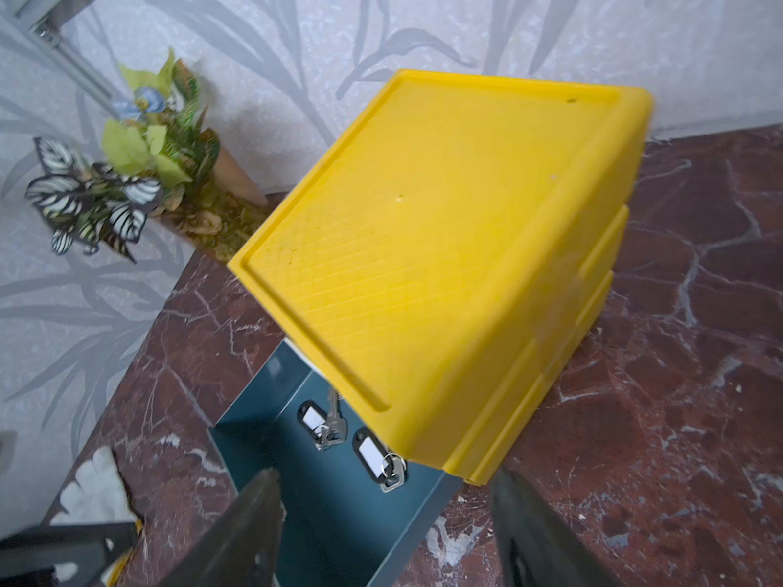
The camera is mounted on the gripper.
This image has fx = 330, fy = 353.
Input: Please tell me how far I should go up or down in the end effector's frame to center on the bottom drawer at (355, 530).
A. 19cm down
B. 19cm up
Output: A. 19cm down
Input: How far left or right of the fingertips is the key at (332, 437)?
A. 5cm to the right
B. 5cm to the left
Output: B. 5cm to the left
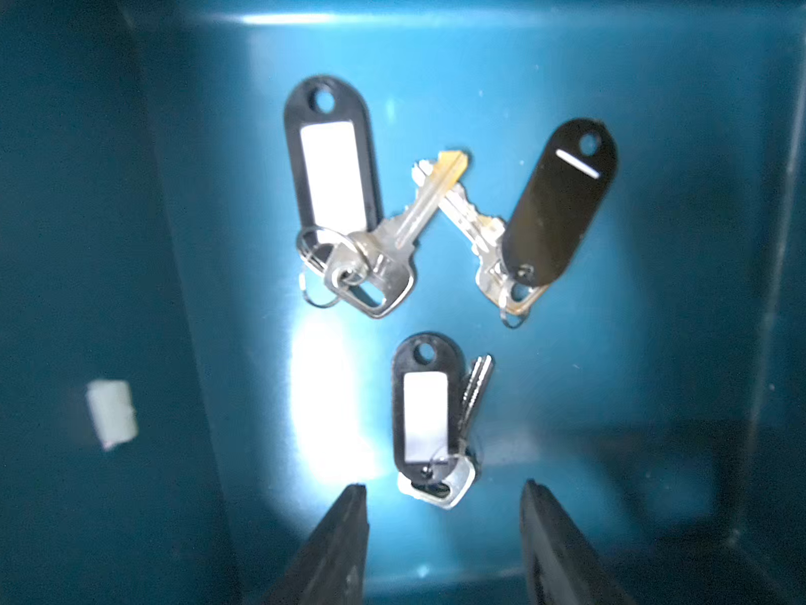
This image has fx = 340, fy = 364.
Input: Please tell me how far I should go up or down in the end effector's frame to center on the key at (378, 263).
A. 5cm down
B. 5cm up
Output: B. 5cm up
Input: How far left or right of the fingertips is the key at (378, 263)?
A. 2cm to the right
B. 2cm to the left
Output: B. 2cm to the left
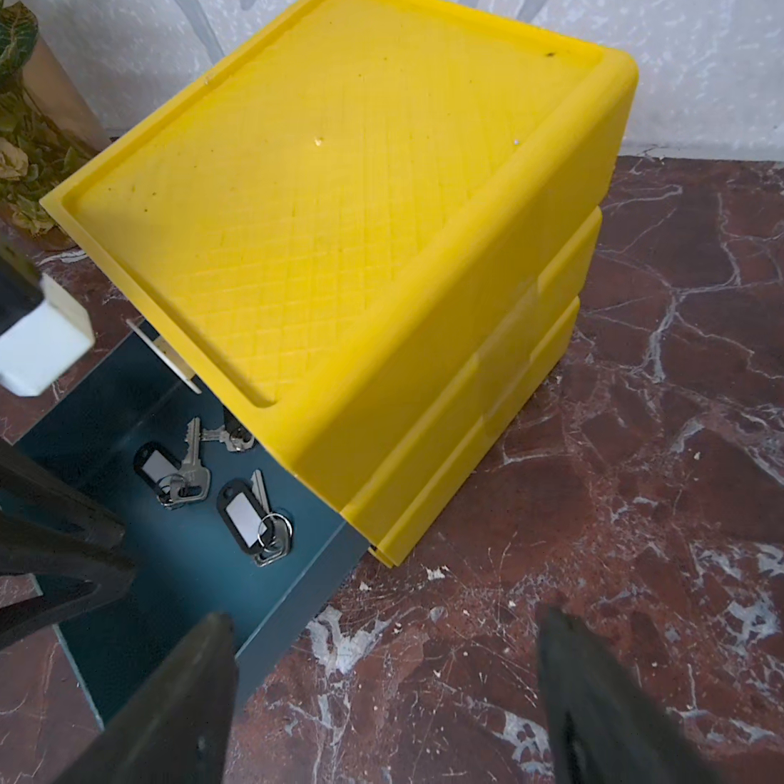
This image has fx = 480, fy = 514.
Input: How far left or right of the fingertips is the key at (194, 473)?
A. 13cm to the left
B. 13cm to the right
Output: A. 13cm to the left
